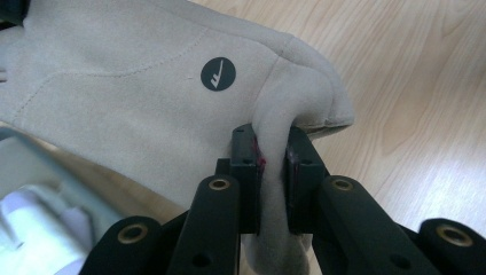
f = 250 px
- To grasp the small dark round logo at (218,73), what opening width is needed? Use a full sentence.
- In reality, the small dark round logo at (218,73) is 2.1 cm wide.
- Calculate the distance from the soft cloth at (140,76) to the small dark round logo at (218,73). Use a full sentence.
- Measured in 3D, the distance from the soft cloth at (140,76) to the small dark round logo at (218,73) is 4.8 cm.
